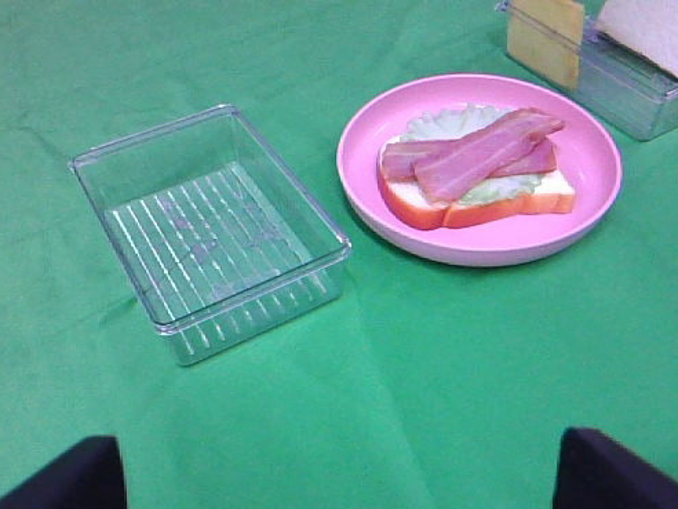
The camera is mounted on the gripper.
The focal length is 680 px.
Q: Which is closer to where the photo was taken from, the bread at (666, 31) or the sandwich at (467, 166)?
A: sandwich
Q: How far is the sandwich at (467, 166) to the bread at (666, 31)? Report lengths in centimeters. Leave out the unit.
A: 26.4
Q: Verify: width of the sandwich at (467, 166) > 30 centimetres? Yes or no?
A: No.
